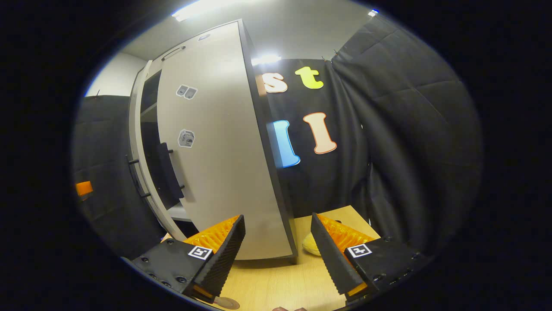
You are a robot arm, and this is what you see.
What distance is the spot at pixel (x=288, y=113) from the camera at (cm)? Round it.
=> 86 cm
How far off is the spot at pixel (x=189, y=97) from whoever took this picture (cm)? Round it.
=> 23 cm
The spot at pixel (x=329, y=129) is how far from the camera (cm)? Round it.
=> 90 cm
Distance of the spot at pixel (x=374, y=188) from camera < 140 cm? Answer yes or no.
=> Yes
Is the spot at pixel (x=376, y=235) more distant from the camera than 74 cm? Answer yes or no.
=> No
